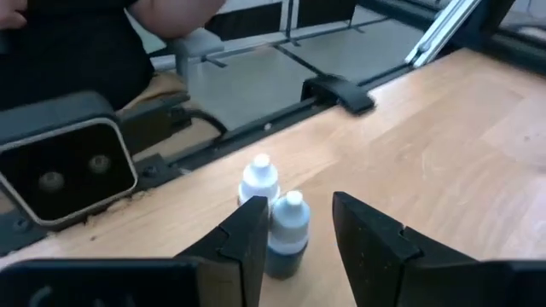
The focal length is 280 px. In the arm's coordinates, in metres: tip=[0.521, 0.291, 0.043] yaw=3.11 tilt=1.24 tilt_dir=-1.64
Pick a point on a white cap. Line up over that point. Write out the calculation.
White cap: pixel (288, 234)
Spot straight below the gripper: (288, 250)
Error right in the image ≈ -0.005 m
Error up in the image ≈ -0.013 m (as if seen from straight overhead; perspective puts the point's pixel above the landing spot)
Image right, in the arm's axes = (cos(yaw), sin(yaw)) = (cos(3.11), sin(3.11)) = (-1.000, 0.032)
Image up, in the arm's axes = (-sin(yaw), cos(yaw)) = (-0.032, -1.000)
Move = error right × image right + error up × image up = -0.005 × (-1.000, 0.032) + (-0.013) × (-0.032, -1.000) = (0.005, 0.013) m
Target = tip + move = (0.521, 0.291) + (0.005, 0.013) = (0.526, 0.304) m
Distance to move = √(0.005² + 0.013²) = 0.014 m
Already lined up (within 0.02 m)? 0.014 < 0.02, so yes
